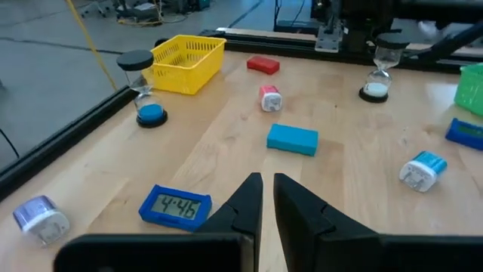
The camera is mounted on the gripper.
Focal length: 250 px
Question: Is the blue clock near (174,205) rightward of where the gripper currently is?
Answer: Nope.

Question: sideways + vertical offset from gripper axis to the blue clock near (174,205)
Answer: 78 millimetres to the left, 88 millimetres down.

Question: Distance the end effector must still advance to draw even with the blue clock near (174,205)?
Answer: 106 millimetres.

